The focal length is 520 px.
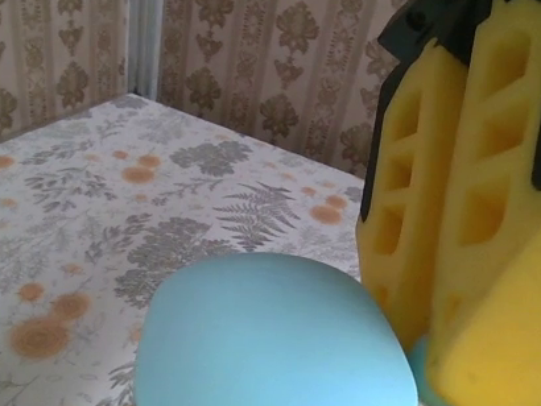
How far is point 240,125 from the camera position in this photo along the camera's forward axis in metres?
0.881

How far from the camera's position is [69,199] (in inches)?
22.43

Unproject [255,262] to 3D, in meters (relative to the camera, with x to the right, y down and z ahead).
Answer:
(-0.003, 0.010, 0.088)

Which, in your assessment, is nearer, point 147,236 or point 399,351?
point 399,351

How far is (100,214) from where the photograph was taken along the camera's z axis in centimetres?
55.7

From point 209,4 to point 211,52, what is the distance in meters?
0.070

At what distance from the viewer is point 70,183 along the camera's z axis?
23.50 inches

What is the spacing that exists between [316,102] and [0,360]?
1.908 feet

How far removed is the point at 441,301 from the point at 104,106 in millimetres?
793

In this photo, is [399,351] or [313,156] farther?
[313,156]

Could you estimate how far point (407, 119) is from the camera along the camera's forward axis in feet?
0.349

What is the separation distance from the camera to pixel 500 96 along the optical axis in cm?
7.9

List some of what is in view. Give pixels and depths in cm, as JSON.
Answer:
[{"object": "teal pebble-like charging case", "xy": [275, 385], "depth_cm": 6.2}]

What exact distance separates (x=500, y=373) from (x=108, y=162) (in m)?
0.634

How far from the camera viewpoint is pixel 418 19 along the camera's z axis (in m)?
0.125

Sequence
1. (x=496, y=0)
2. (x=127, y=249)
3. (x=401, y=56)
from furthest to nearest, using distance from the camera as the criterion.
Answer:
(x=127, y=249) → (x=401, y=56) → (x=496, y=0)

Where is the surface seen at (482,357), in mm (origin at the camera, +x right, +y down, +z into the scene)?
(31, 23, 74)

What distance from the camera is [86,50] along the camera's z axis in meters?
0.791
